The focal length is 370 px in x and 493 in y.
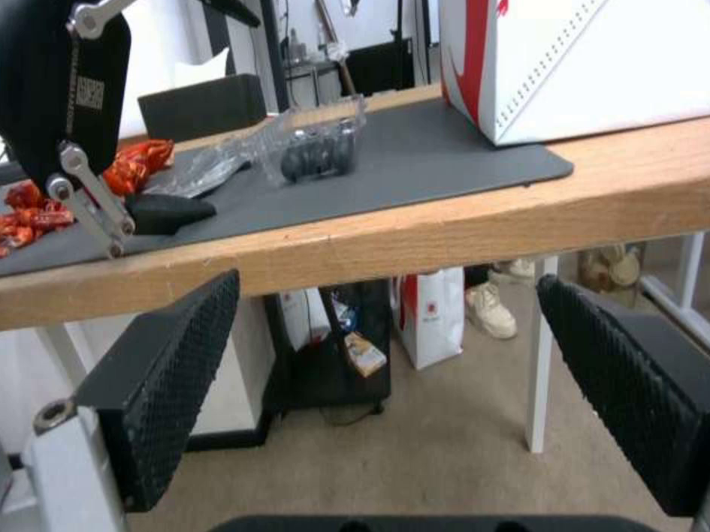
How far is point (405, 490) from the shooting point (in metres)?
0.979

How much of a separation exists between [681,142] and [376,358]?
3.660ft

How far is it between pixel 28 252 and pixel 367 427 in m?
1.005

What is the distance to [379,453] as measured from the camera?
1.078m

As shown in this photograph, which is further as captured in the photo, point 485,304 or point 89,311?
point 485,304

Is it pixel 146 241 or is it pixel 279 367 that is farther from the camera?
pixel 279 367

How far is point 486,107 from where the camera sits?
0.911 ft

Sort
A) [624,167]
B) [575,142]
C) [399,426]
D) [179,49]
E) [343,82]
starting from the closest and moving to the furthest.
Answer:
[624,167] → [575,142] → [179,49] → [399,426] → [343,82]

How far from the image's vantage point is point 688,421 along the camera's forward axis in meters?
0.068

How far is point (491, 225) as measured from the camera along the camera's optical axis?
0.189 m

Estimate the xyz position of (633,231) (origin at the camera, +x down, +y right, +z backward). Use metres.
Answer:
(-0.013, 0.144, -0.184)

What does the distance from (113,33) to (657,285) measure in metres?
1.764

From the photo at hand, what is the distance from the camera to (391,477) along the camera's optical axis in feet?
3.329

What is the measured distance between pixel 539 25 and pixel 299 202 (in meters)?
0.184

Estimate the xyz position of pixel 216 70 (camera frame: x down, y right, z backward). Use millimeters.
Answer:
(-318, -299, -786)

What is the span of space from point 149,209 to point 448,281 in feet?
3.744

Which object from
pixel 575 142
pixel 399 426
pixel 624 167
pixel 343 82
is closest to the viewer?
pixel 624 167

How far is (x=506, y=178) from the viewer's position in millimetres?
217

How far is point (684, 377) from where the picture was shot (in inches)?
2.85

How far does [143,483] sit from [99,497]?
1.4 centimetres

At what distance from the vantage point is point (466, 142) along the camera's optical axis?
0.995ft

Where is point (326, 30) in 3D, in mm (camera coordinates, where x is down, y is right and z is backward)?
(-1266, -201, -2585)

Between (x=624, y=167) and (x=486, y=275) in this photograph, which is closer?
(x=624, y=167)
